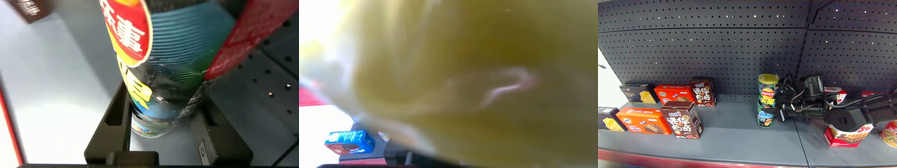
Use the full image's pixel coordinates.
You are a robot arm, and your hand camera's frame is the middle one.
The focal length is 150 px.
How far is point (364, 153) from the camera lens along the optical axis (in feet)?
1.991

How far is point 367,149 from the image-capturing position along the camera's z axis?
600 millimetres

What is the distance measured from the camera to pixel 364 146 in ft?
1.912

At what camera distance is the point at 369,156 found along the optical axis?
0.583 meters

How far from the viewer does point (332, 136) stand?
0.551 m
